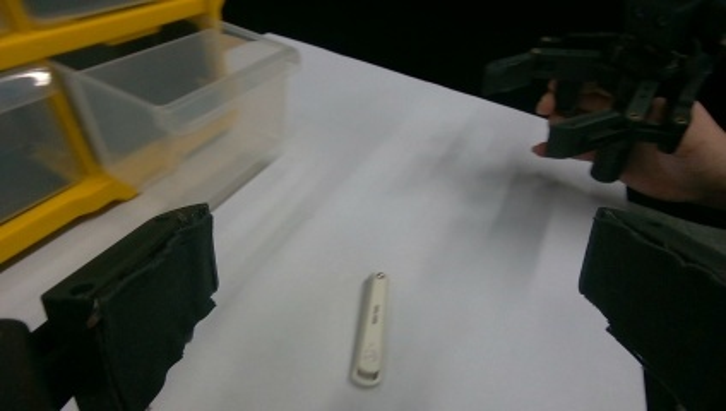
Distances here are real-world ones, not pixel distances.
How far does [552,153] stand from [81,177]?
0.306m

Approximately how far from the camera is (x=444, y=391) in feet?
0.670

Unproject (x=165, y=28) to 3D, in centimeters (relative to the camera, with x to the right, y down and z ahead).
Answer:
(-13.9, -12.5, 26.0)

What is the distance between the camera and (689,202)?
314mm

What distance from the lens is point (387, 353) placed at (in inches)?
8.50

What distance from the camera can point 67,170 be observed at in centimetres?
23.9

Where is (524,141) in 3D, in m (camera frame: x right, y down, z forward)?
(0.183, -0.071, 0.414)

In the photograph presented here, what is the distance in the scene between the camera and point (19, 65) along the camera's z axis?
0.192 m

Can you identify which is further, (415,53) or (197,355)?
(415,53)

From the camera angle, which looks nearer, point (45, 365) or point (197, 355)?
point (45, 365)

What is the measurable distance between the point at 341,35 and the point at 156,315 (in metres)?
0.651

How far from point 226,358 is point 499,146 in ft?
1.091

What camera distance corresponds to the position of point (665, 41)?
0.780 feet

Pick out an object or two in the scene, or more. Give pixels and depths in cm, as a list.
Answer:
- white stick (372, 331): 21.6 cm

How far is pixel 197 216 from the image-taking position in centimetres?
8.5

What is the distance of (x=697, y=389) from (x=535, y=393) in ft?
0.555

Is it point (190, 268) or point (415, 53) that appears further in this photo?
point (415, 53)

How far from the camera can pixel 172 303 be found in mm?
73
